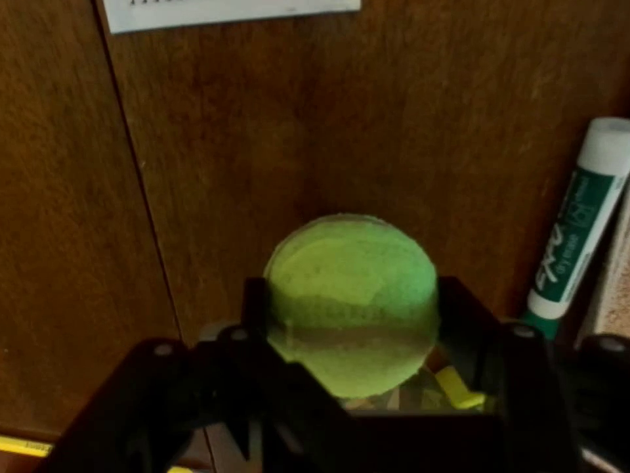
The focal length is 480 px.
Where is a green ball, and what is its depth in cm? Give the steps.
Pixel: (350, 273)
Endpoints: (347, 214), (358, 397)
Apparent size = √((358 − 347)² + (397 − 214)²) = 183 px
Actual size ≈ 6.0 cm
Depth = focal length × actual size / apparent size = 480 × 6.0 / 183 = 15.7 cm
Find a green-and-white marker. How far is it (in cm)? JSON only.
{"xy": [616, 135], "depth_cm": 17.8}
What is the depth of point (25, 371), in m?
0.239
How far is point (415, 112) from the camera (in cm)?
17.9
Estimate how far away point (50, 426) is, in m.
0.264
